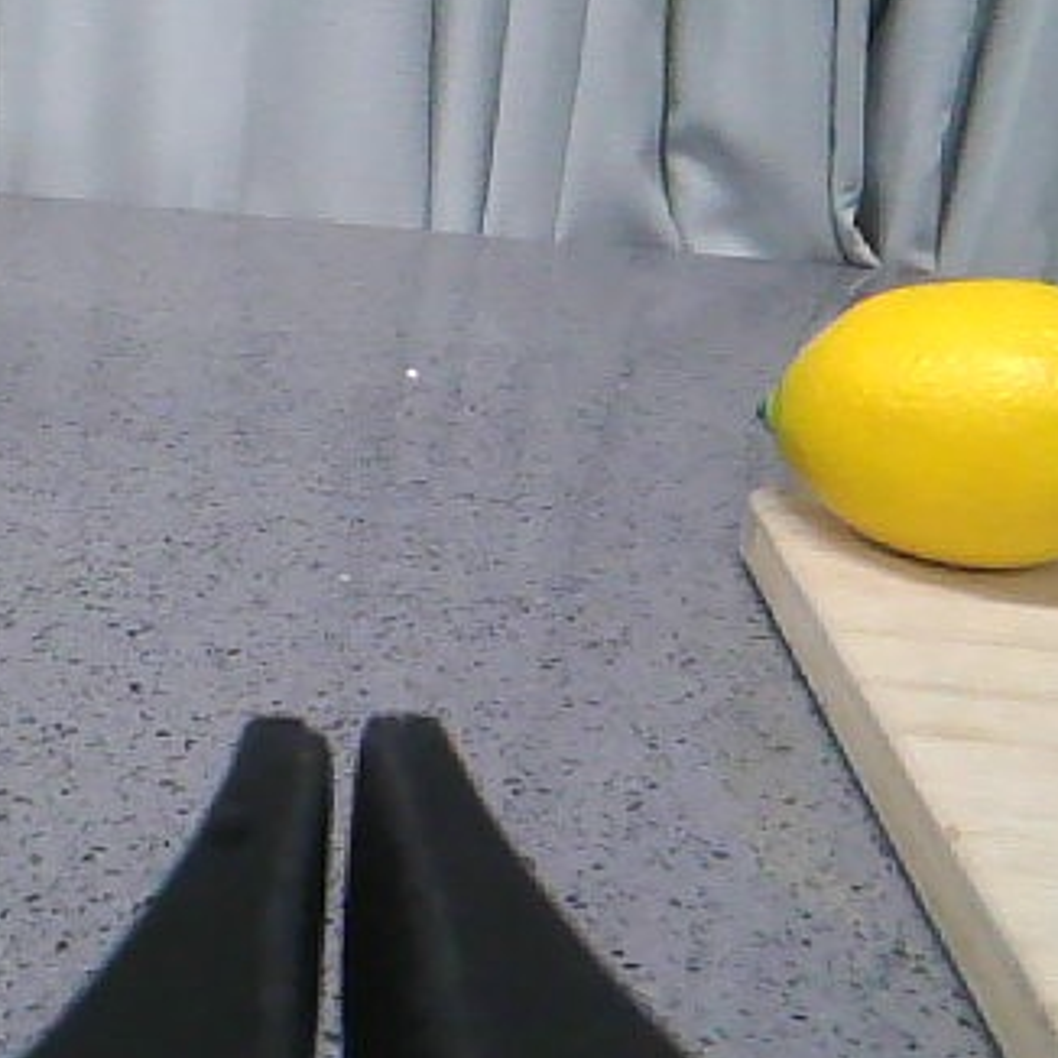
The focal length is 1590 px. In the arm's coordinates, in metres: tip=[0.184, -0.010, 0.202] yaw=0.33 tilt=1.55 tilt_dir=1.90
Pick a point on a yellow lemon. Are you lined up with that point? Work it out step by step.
Yellow lemon: at (984, 420)
Spot straight below the gripper: below the picture
Offset right in the picture ≈ 0.144 m
Offset up in the picture ≈ 0.213 m
Picture right, in the arm's axes = (cos(yaw), sin(yaw)) = (cos(0.33), sin(0.33)) = (0.946, 0.324)
Picture up, in the arm's axes = (-sin(yaw), cos(yaw)) = (-0.324, 0.946)
Move = offset right × picture right + offset up × picture up = 0.144 × (0.946, 0.324) + 0.213 × (-0.324, 0.946) = (0.067, 0.248) m
Target = tip + move = (0.184, -0.010) + (0.067, 0.248) = (0.251, 0.238) m
Length of the move = √(0.067² + 0.248²) = 0.257 m
Lined up (within 0.02 m)? 0.257 ≥ 0.02, so no
